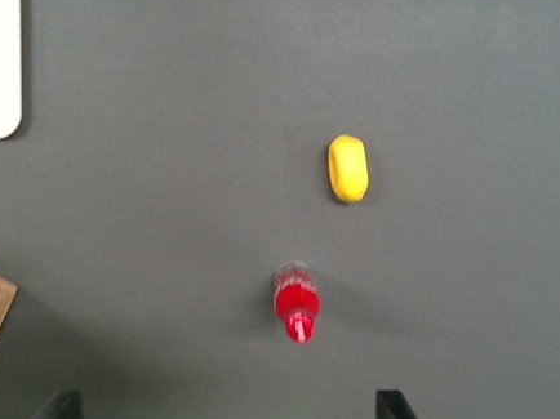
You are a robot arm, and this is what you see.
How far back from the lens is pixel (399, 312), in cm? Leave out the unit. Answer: 68.5
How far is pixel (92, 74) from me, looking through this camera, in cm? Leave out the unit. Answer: 63.5
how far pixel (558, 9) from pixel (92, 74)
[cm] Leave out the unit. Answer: 59.3
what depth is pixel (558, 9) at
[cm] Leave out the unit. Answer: 64.3
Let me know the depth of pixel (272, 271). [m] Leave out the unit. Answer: 0.673
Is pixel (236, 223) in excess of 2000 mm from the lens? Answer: no
